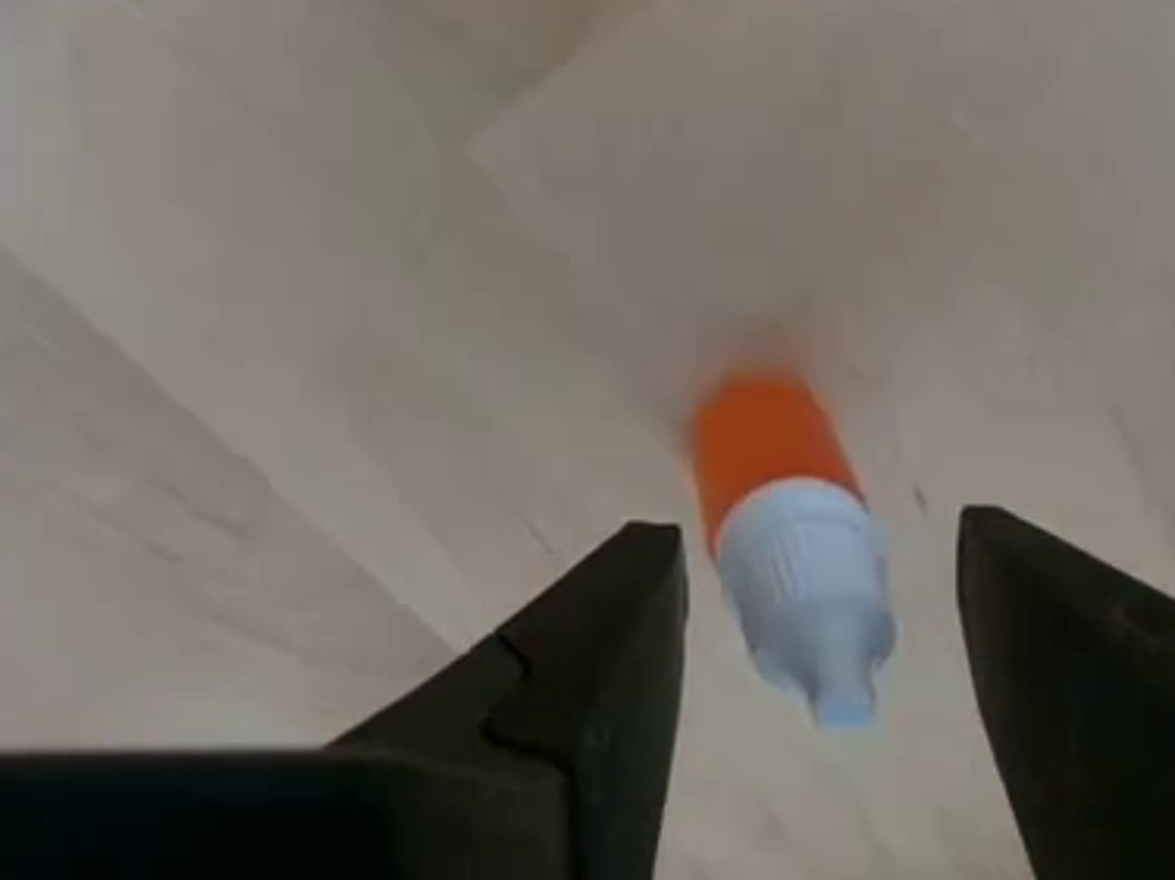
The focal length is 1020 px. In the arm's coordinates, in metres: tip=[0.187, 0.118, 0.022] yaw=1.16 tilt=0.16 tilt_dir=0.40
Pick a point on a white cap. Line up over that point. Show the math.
White cap: pixel (806, 574)
Where the gripper would land: (824, 543)
Offset right in the picture ≈ -0.003 m
Offset up in the picture ≈ 0.003 m
Picture right, in the arm's axes = (cos(yaw), sin(yaw)) = (cos(1.16), sin(1.16)) = (0.399, 0.917)
Picture up, in the arm's axes = (-sin(yaw), cos(yaw)) = (-0.917, 0.399)
Move = offset right · picture right + offset up · picture up = -0.003 · (0.399, 0.917) + 0.003 · (-0.917, 0.399) = (-0.004, -0.002) m
Target = tip + move = (0.187, 0.118) + (-0.004, -0.002) = (0.183, 0.116) m
Distance to move = √((-0.004)² + (-0.002)²) = 0.004 m
Lined up before moving (within 0.02 m)? 0.004 < 0.02, so yes
